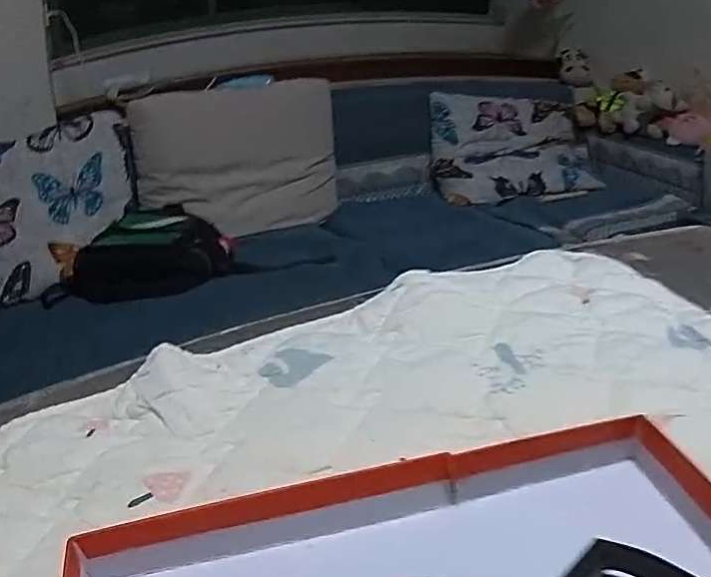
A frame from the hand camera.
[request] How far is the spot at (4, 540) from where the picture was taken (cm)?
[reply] Its depth is about 27.7 centimeters.
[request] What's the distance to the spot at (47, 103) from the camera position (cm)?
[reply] The camera is 173.2 centimeters from the spot at (47, 103).
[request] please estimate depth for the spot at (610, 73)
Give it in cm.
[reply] Somewhere near 232.8 centimeters.
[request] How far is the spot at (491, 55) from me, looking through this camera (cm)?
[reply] The depth is 257.8 centimeters.
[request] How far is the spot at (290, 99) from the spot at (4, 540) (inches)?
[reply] About 67.1 inches.
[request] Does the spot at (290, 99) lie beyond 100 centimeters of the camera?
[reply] yes
